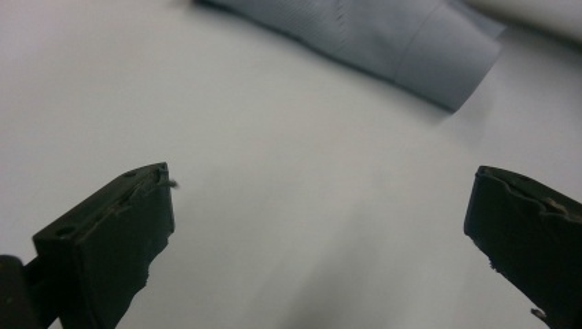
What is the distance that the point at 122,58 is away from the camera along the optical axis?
23.8 cm

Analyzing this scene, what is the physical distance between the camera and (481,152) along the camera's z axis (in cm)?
21.2

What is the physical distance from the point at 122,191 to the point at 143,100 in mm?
162

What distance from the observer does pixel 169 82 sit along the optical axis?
225mm

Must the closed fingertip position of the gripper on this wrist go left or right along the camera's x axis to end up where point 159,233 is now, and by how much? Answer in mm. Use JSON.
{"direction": "left", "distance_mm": 45}

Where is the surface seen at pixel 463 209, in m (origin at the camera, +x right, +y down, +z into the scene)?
(0.106, 0.027, 0.182)

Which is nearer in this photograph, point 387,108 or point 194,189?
point 194,189

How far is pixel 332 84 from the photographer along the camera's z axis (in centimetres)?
24.2

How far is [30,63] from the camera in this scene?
0.224 metres

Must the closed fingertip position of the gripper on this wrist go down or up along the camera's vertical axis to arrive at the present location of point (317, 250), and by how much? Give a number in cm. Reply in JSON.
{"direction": "down", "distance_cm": 3.8}

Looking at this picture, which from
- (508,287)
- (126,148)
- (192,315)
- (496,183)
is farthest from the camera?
(126,148)

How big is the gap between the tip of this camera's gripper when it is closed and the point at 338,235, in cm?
6.2

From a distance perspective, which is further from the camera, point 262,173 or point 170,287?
point 262,173

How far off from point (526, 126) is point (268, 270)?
0.230m

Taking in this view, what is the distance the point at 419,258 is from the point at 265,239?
0.274 feet

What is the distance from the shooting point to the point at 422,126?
22.2 cm

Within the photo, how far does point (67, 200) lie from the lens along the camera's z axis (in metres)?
0.162

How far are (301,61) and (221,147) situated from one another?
0.114 meters

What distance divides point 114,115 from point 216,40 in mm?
112

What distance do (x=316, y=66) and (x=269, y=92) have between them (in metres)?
0.054

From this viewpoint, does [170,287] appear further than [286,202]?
No

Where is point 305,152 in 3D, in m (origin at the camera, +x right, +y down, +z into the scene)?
(0.009, -0.008, 0.197)

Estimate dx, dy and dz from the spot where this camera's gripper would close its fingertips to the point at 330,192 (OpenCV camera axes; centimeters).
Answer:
(1.4, 0.9, 6.7)

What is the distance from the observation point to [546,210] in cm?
6.6

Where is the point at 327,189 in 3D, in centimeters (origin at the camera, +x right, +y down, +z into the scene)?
(2.2, 1.5, 18.2)

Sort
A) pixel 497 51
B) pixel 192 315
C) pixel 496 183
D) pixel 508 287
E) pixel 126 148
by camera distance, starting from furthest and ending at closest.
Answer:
pixel 497 51 → pixel 126 148 → pixel 508 287 → pixel 192 315 → pixel 496 183

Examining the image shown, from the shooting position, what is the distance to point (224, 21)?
28.3 cm
